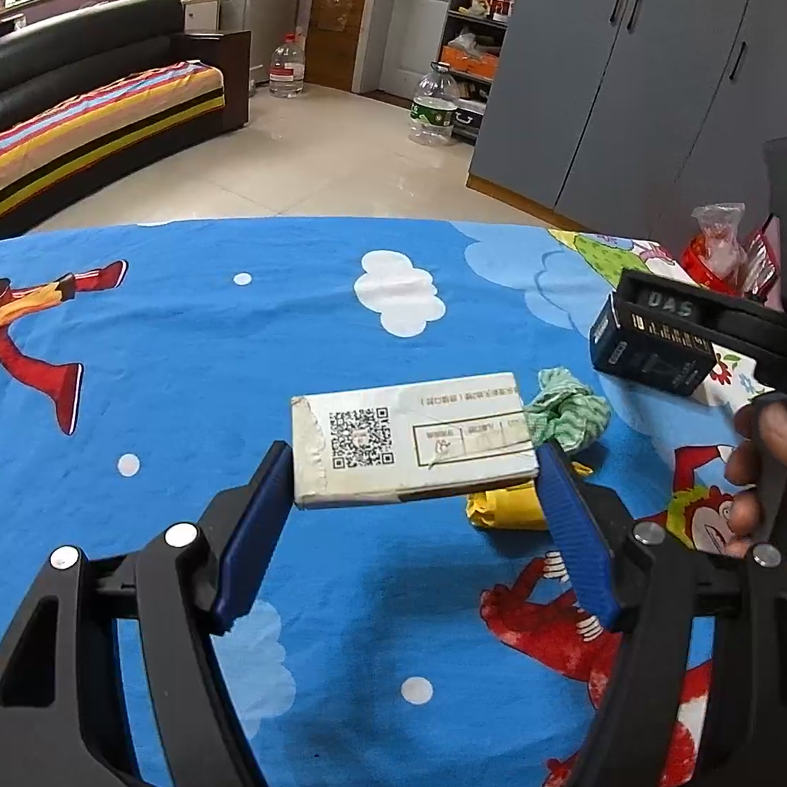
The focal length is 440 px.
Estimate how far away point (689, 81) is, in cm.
108.9
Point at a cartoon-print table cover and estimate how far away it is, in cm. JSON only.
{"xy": [55, 389], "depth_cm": 18.5}
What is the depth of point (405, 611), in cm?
15.4
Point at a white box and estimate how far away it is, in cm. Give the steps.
Pixel: (424, 441)
Endpoints: (294, 455), (527, 428)
Size in pixels = √((527 − 294)² + (455 − 428)²) = 235 px
True size ≈ 6.4 cm
Depth = focal length × true size ÷ size in pixels = 440 × 6.4 ÷ 235 = 12.0 cm
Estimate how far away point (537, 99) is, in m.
1.425
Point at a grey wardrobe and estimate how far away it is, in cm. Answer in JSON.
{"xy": [679, 29], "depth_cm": 99.0}
